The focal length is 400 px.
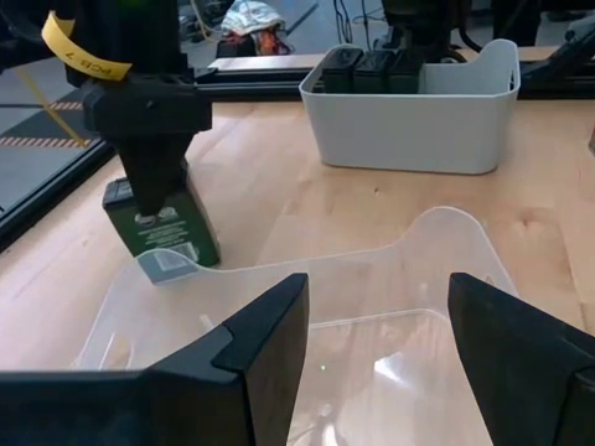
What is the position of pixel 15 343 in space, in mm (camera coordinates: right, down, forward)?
(-204, 88, 311)

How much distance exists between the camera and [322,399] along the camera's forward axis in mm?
231

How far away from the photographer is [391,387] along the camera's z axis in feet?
0.748

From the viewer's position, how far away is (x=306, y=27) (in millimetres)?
3474

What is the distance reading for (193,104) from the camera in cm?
20.2

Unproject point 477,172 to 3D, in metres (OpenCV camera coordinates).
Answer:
(0.168, -0.047, 0.358)

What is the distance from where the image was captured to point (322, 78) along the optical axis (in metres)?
0.402

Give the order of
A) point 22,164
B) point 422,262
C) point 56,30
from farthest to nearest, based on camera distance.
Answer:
1. point 22,164
2. point 422,262
3. point 56,30

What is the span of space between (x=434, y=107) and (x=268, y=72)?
347mm

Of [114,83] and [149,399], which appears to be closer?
[149,399]

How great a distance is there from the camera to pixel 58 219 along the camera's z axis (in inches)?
16.88

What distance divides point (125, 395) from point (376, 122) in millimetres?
346

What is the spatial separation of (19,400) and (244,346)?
35 millimetres

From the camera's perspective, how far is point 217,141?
0.504 m

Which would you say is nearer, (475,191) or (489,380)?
(489,380)

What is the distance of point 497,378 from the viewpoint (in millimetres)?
75

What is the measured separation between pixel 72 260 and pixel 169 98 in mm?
243
